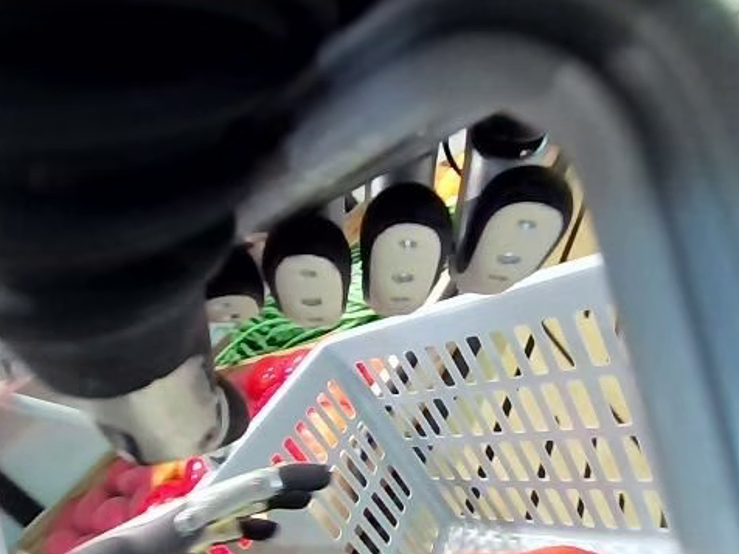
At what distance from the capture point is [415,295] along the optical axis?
0.363 ft

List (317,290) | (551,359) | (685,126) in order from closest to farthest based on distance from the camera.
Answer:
(685,126)
(317,290)
(551,359)

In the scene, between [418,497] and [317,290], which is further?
[418,497]

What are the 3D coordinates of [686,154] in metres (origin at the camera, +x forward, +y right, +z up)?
(0.049, 0.030, 0.011)

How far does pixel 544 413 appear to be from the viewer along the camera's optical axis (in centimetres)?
27.6

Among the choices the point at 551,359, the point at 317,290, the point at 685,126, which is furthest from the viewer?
the point at 551,359

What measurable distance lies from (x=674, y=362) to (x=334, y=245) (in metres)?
0.062

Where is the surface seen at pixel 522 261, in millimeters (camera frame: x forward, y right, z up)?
(107, 33, 3)

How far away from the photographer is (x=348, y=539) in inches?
10.59

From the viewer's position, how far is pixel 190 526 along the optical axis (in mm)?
180

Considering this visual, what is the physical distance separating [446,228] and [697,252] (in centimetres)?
5.2

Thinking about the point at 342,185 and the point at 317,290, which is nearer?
the point at 342,185

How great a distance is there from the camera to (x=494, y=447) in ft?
1.008

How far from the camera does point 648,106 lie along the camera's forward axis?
0.166ft

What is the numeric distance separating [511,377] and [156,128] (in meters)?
0.261

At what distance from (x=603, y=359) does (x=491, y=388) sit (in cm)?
6.8

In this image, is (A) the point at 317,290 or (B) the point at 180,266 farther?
(A) the point at 317,290

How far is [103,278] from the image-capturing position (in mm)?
57

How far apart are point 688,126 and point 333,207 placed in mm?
63

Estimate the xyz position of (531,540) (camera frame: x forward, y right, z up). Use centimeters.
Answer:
(31.2, 10.9, -17.8)

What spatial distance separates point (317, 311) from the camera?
0.355 feet

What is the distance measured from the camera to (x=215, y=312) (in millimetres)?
100

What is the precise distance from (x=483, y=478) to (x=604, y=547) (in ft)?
0.255
